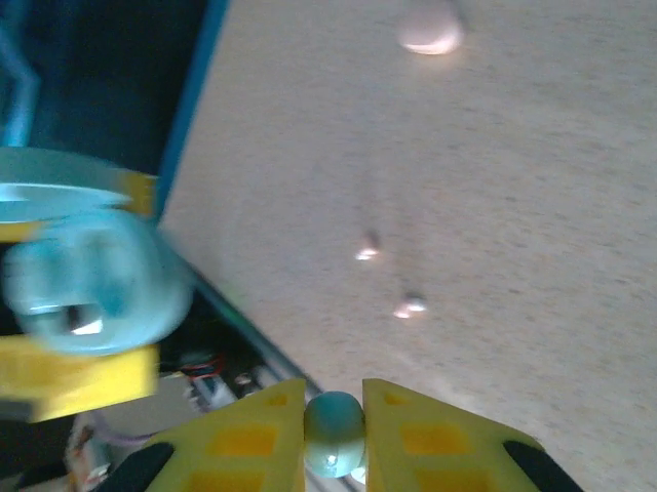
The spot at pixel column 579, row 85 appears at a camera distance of 299 millimeters.
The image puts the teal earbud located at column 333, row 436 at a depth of 79 millimeters.
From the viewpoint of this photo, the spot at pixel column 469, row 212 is 346 millimeters away.
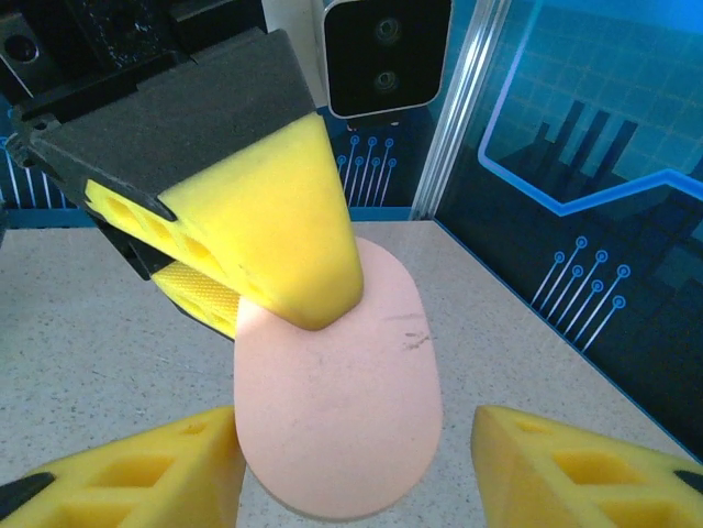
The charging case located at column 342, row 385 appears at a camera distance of 80 millimeters.
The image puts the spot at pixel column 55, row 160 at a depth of 86 millimeters.
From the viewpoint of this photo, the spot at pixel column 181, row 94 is 81 millimeters away.
